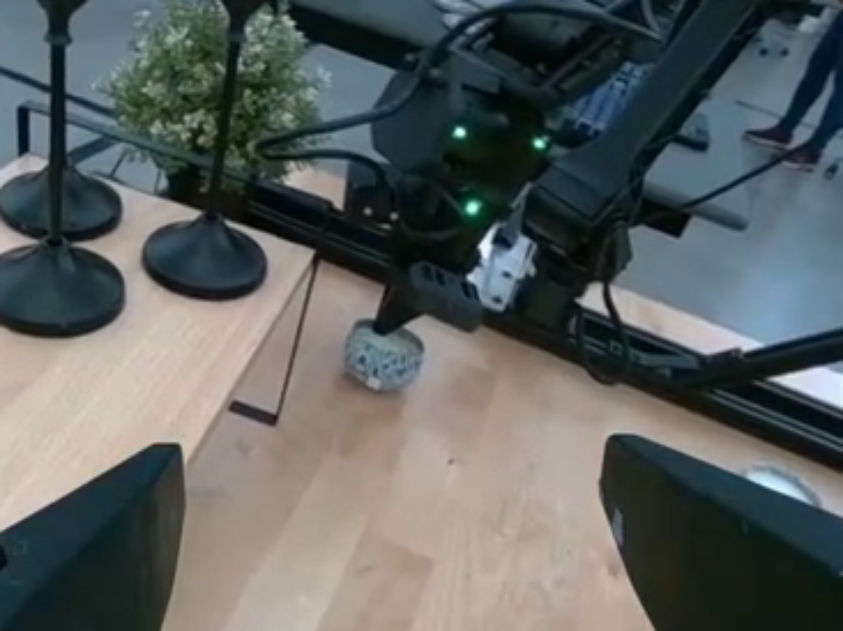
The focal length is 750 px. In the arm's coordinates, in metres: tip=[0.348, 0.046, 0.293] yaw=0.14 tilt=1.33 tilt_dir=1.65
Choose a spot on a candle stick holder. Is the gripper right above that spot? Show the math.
Candle stick holder: at (49, 289)
Going straight down, the gripper lands: below the picture
Error right in the picture ≈ -0.109 m
Error up in the picture ≈ 0.218 m
Picture right, in the arm's axes = (cos(yaw), sin(yaw)) = (cos(0.14), sin(0.14)) = (0.990, 0.140)
Picture up, in the arm's axes = (-sin(yaw), cos(yaw)) = (-0.140, 0.990)
Move = error right × picture right + error up × picture up = -0.109 × (0.990, 0.140) + 0.218 × (-0.140, 0.990) = (-0.138, 0.201) m
New position = tip + move = (0.348, 0.046) + (-0.138, 0.201) = (0.210, 0.247) m
Length of the move = √((-0.138)² + 0.201²) = 0.244 m
Lined up (within 0.02 m)? 0.244 ≥ 0.02, so no
